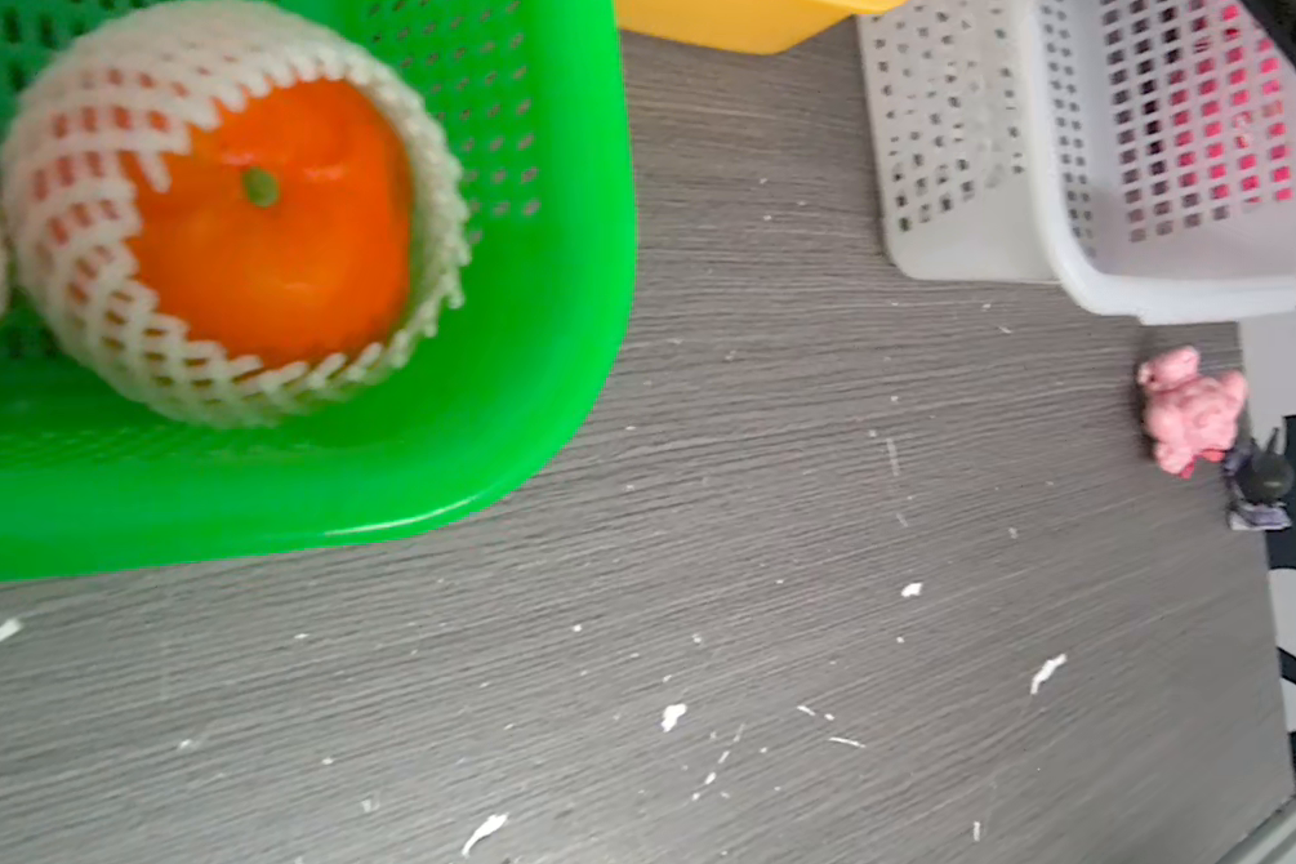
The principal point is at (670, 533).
What is the camera-relative position of the pink toy, in cm, with the axes x right, y down, z forward?
=> (28.4, -5.9, 50.3)
